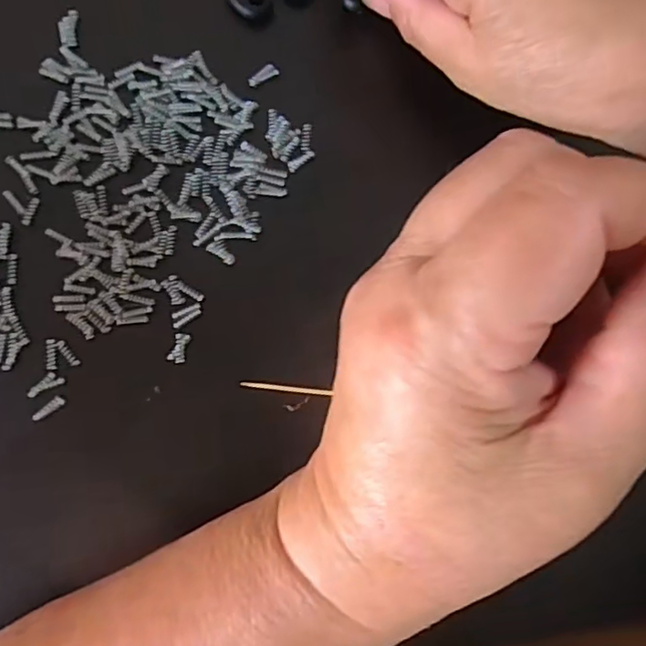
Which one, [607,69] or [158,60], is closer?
[607,69]

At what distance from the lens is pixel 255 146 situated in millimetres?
234

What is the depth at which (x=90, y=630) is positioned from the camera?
0.164 meters

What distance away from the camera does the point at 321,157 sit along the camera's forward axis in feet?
0.777

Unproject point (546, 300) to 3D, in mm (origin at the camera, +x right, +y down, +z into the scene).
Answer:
(39, -4, 108)

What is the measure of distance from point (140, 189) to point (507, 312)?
167 millimetres

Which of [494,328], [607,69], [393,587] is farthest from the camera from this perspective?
[607,69]

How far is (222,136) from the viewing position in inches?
9.21

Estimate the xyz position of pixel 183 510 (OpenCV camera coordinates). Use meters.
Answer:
(-0.050, 0.067, 0.217)

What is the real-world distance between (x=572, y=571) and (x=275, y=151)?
0.241 meters

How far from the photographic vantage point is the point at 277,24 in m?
0.246

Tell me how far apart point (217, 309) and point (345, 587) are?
11.8cm

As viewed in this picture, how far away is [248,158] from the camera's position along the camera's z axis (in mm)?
233

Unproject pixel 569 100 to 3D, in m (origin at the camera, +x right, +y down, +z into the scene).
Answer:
(0.075, -0.067, 0.181)

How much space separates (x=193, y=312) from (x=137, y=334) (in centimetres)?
2.2

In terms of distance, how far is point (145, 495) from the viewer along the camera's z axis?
8.65 inches

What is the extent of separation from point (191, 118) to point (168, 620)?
17.6 centimetres

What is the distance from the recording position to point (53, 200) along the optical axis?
0.748 ft

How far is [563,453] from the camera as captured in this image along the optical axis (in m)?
0.120

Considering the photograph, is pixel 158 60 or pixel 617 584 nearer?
pixel 158 60

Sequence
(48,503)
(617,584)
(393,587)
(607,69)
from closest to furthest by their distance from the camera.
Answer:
1. (393,587)
2. (607,69)
3. (48,503)
4. (617,584)

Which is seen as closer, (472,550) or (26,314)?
(472,550)

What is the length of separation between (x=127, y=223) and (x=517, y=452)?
16.9 centimetres
